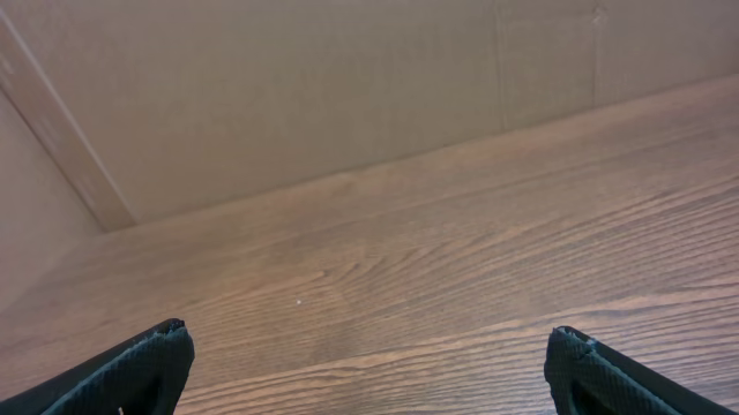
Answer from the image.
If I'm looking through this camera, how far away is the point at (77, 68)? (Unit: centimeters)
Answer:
Around 56.4 centimeters.
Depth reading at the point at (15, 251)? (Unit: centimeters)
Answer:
Looks like 57.2 centimeters.
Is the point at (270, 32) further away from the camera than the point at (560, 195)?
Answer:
Yes
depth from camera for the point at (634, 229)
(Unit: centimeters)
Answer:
Approximately 34.5 centimeters.
